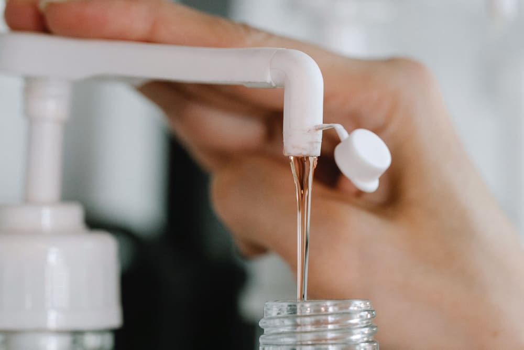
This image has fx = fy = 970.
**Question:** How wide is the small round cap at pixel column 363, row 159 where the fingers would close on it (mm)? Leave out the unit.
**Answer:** 13

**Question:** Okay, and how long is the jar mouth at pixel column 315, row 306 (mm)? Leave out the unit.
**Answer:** 27

